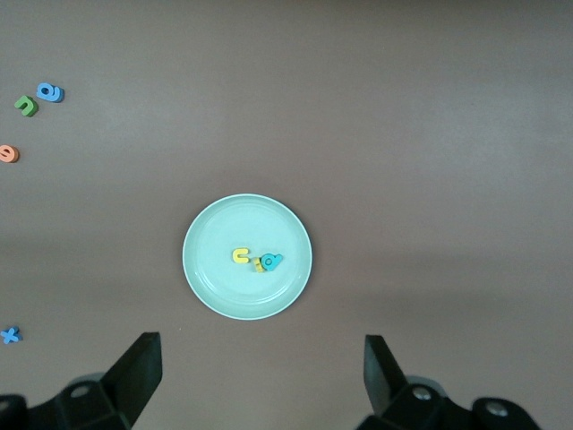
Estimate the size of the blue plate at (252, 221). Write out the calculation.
Actual size ≈ 19.8 cm
Edges: (183, 257), (311, 257)
Size in the image = 311 - 183 = 128 px
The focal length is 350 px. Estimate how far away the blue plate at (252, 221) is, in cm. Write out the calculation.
Depth = focal length × actual size / size in the image = 350 × 19.8 / 128 = 54.1 cm
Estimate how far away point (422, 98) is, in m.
0.52
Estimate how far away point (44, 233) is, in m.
0.55
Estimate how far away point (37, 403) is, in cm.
59.1
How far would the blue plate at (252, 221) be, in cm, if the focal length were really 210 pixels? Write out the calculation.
Depth = focal length × actual size / size in the image = 210 × 19.8 / 128 = 32.5 cm
